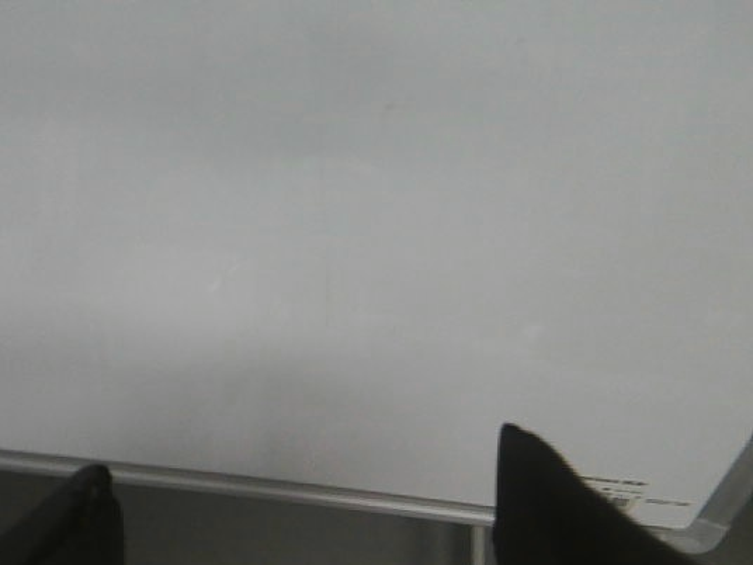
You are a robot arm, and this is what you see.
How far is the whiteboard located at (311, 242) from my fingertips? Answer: It measures 0.220 metres.
